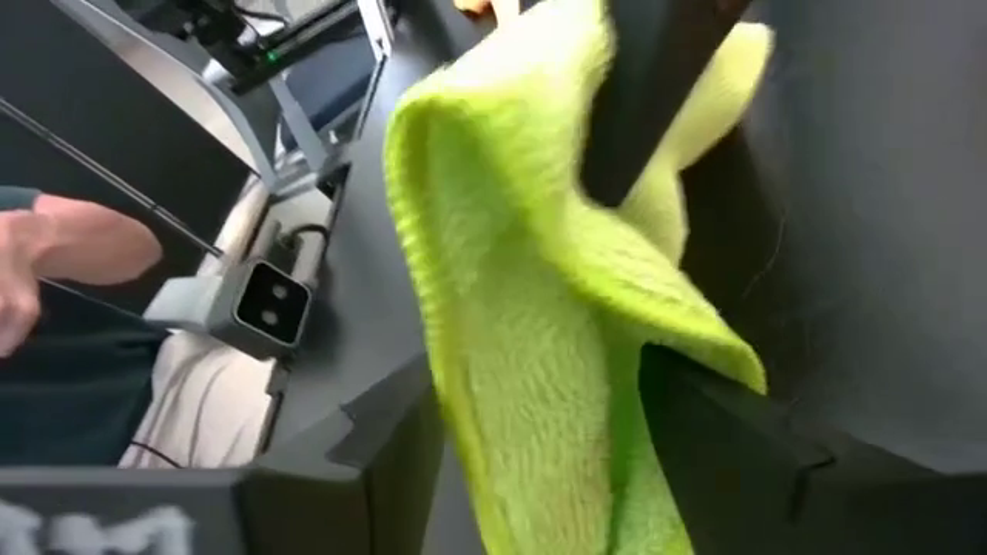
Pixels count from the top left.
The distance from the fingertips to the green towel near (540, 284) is 24 millimetres.
